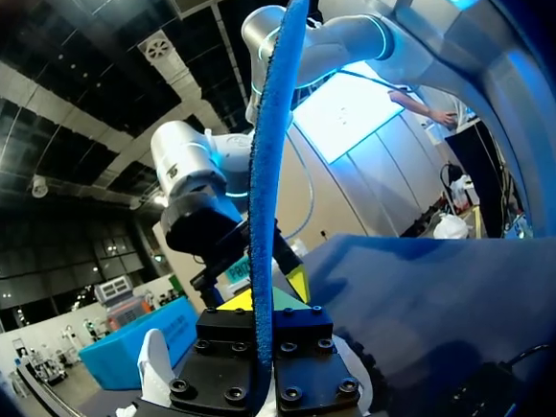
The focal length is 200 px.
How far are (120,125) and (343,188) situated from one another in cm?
553.6

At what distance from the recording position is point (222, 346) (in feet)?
0.20

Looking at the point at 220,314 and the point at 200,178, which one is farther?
the point at 200,178

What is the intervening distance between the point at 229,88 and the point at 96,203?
6.46 meters

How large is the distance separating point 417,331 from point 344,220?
1961 mm

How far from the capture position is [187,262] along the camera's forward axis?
242.0cm

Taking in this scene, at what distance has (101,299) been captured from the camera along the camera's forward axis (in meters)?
1.90

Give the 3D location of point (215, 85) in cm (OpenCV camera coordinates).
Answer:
(-161.1, -327.1, 448.3)

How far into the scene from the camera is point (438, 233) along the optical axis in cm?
129.1

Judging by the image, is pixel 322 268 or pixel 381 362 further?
pixel 322 268

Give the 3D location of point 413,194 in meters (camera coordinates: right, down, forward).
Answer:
(1.638, -0.176, 2.044)

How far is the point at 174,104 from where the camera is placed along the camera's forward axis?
443.6 centimetres

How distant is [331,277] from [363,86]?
1.73 metres

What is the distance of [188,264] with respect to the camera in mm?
2419

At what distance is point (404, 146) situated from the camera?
2.05 metres

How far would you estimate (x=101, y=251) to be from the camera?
5.22 metres

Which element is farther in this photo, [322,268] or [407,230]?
[407,230]

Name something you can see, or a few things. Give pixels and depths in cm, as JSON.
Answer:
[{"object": "insole", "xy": [268, 168], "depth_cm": 5.4}]
